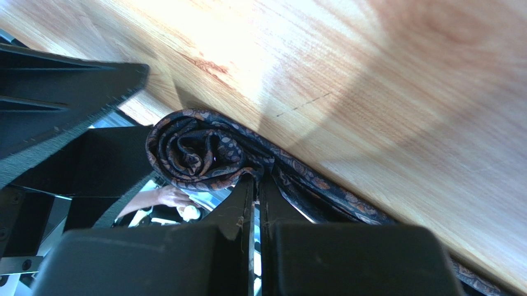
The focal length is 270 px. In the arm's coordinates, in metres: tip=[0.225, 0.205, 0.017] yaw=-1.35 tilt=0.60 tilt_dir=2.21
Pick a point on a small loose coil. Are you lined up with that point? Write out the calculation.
Small loose coil: pixel (194, 151)
Going straight down, the gripper lands at: (268, 163)
Error right in the image ≈ -0.032 m
Error up in the image ≈ 0.019 m
Image right, in the arm's axes = (cos(yaw), sin(yaw)) = (cos(-1.35), sin(-1.35)) = (0.219, -0.976)
Image up, in the arm's axes = (-sin(yaw), cos(yaw)) = (0.976, 0.219)
Move = error right × image right + error up × image up = -0.032 × (0.219, -0.976) + 0.019 × (0.976, 0.219) = (0.012, 0.035) m
New position = tip + move = (0.225, 0.205) + (0.012, 0.035) = (0.237, 0.240) m
Distance to move = √(0.012² + 0.035²) = 0.037 m
Lined up (within 0.02 m)? 0.037 ≥ 0.02, so no
